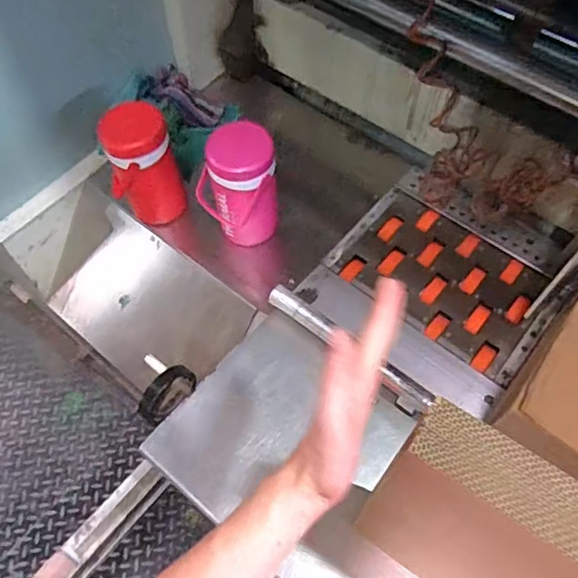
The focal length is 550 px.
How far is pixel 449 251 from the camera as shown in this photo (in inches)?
43.98

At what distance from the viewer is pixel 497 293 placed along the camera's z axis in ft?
3.50

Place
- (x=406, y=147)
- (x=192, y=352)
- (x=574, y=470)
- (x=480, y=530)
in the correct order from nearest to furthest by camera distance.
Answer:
(x=574, y=470), (x=480, y=530), (x=192, y=352), (x=406, y=147)

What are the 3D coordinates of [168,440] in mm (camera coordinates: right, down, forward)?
(-175, 220, 800)

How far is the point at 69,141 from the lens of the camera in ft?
4.07

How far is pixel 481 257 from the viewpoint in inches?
43.60

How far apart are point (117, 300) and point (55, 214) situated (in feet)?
0.79

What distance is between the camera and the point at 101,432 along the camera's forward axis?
5.030ft

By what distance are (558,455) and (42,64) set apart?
111.2 cm

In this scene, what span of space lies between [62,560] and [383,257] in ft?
2.55

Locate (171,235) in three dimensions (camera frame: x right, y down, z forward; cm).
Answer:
(-26.4, -11.9, 123.2)

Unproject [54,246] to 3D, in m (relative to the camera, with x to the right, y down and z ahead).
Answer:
(-0.546, -0.098, 1.276)

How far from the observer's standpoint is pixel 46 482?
149.5cm

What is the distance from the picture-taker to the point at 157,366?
40.65 inches

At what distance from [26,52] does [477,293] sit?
96.6 cm

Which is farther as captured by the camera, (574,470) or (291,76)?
(291,76)

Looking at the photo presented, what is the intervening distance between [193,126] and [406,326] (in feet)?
2.21

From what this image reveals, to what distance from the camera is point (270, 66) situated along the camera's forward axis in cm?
137.3

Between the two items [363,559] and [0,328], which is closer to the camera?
[363,559]

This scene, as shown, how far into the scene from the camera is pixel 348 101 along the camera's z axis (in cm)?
130.3

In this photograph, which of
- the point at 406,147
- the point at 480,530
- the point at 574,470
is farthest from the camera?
the point at 406,147

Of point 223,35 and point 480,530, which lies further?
point 223,35

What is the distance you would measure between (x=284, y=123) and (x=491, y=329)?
792mm
